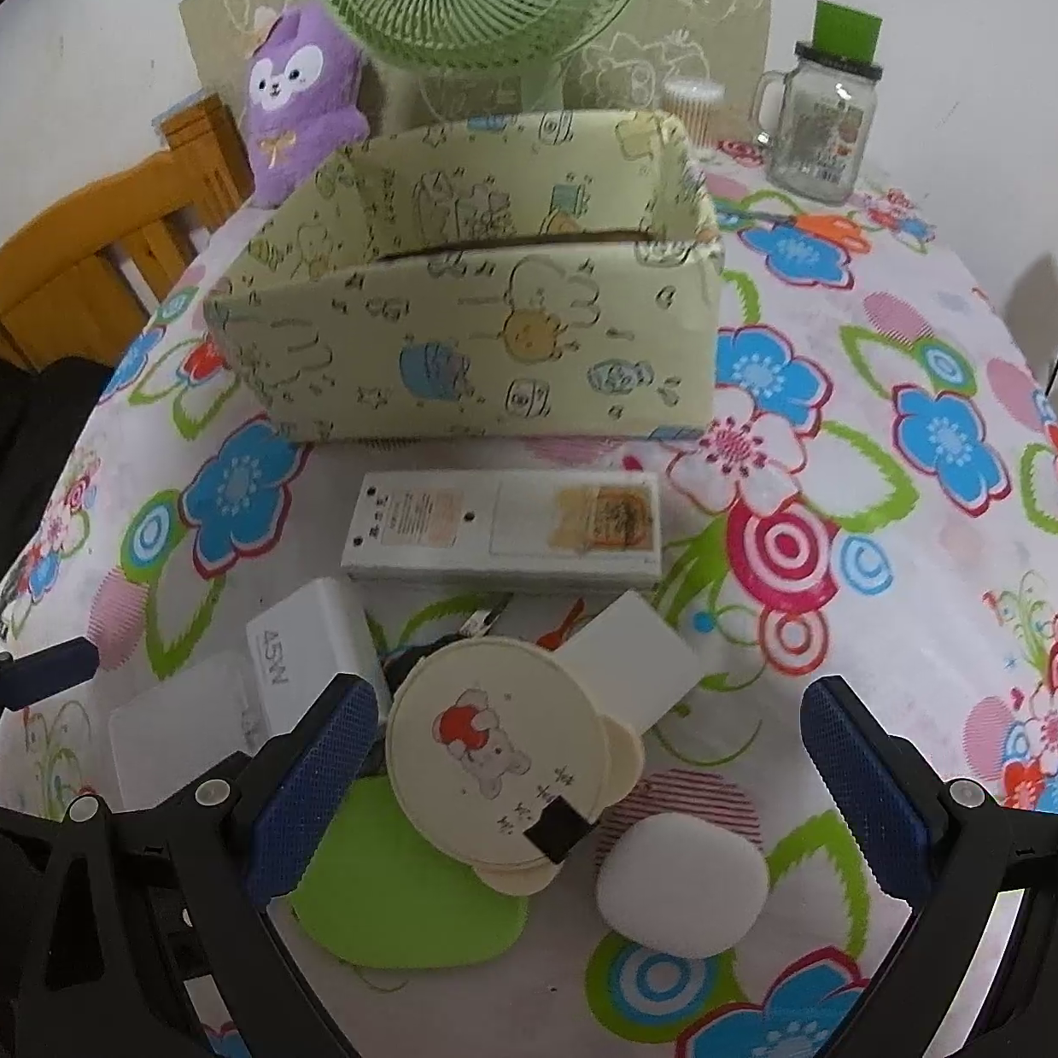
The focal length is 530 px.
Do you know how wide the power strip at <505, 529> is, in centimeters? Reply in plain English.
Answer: From the image, the width of the power strip at <505, 529> is estimated at 4.5 cm.
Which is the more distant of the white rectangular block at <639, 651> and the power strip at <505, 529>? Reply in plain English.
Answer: In this photo, of the white rectangular block at <639, 651> and the power strip at <505, 529>, the more distant one is the power strip.
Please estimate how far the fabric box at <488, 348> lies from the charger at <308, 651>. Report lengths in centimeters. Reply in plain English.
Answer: distance from the fabric box at <488, 348> to the charger at <308, 651> is roughly 12.4 cm
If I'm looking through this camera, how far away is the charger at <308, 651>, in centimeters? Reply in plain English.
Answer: The charger at <308, 651> appears at a camera distance of 16.1 cm.
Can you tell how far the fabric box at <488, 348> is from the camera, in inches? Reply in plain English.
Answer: From where the picture was taken, the fabric box at <488, 348> is about 7.0 in away.
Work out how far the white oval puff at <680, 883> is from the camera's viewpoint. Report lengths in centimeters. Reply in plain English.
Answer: Along the camera's viewing axis, the white oval puff at <680, 883> is 13.6 cm out.
